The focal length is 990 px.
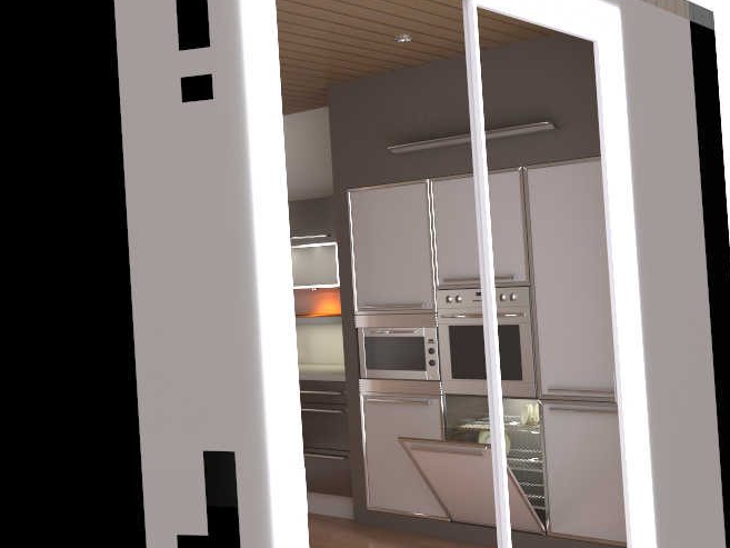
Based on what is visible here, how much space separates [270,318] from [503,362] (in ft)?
9.90

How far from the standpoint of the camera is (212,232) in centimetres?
240

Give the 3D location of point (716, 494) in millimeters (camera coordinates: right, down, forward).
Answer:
(1718, 1078, 4969)

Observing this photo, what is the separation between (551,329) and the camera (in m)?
5.20

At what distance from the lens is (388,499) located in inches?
233

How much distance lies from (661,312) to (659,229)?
0.38 meters

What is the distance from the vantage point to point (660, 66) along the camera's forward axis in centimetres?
469

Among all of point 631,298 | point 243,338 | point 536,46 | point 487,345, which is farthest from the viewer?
point 536,46

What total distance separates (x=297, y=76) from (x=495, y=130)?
125cm

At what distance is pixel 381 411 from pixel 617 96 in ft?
8.02

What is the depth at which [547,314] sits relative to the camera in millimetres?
5212

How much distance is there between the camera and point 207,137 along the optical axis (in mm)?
2397

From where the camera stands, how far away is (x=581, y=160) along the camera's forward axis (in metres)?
5.05

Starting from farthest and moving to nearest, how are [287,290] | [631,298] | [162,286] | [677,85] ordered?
[677,85]
[631,298]
[287,290]
[162,286]

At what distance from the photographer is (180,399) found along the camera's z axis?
229 centimetres

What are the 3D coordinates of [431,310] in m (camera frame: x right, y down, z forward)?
(0.38, 0.21, 5.65)

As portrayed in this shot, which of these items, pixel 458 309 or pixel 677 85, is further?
pixel 458 309

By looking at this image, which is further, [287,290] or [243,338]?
[287,290]

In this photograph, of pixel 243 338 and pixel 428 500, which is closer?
pixel 243 338

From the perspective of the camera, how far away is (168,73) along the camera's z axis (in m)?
2.31

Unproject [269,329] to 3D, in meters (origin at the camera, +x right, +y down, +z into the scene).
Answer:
(-0.25, 0.14, 2.54)

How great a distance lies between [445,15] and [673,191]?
137cm

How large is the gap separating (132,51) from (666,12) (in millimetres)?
3309
